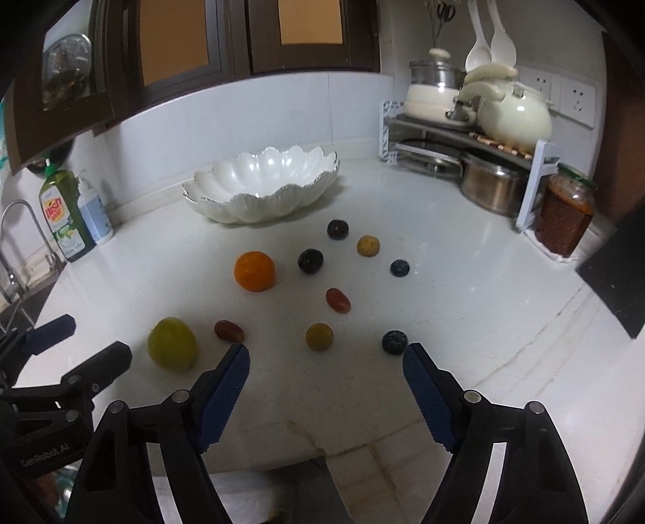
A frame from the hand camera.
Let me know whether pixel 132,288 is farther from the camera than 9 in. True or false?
true
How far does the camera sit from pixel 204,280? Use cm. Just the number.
28.5
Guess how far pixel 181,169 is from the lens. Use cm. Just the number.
48.1
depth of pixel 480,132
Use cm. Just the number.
36.8
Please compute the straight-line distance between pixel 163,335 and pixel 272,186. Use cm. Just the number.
38.8
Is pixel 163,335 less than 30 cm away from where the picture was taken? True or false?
true
